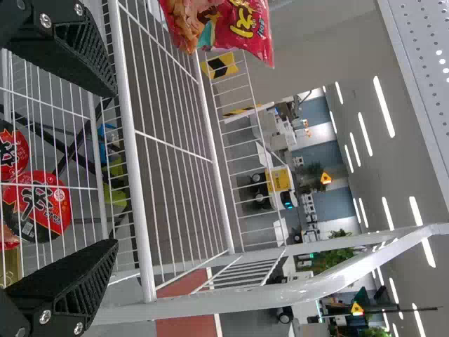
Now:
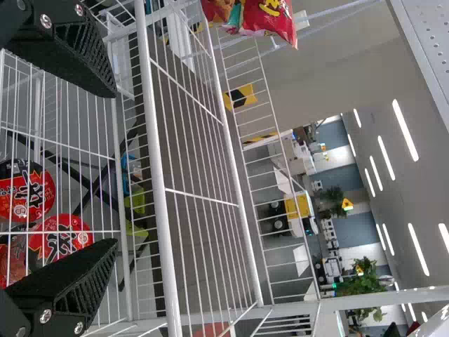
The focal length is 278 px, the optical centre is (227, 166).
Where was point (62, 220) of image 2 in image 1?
[36, 178]
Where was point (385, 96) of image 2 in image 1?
[364, 70]
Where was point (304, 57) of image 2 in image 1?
[286, 27]
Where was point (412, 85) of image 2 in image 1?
[390, 59]
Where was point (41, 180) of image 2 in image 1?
[12, 139]
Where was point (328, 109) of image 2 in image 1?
[309, 81]
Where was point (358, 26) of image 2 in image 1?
out of view
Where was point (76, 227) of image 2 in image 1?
[52, 184]
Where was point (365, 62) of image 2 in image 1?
[346, 33]
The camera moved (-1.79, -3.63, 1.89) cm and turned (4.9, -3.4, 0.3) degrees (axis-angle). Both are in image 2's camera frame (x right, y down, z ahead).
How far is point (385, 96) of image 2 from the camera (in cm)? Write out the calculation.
In image 1: (364, 70)
Lens distortion: small
Corrected for the turn = (364, 70) rotated by (-4.9, 3.4, -0.3) degrees = (381, 93)
Shift in x = 381 - 385 = -4 px, too small to triangulate
Depth by eye ≈ 204.8 cm
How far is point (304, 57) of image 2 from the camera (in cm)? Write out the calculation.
In image 1: (286, 27)
Lens distortion: small
Corrected for the turn = (286, 27) rotated by (-4.9, 3.4, -0.3) degrees = (300, 54)
Shift in x = 300 - 304 = -4 px, too small to triangulate
Depth by eye ≈ 160.3 cm
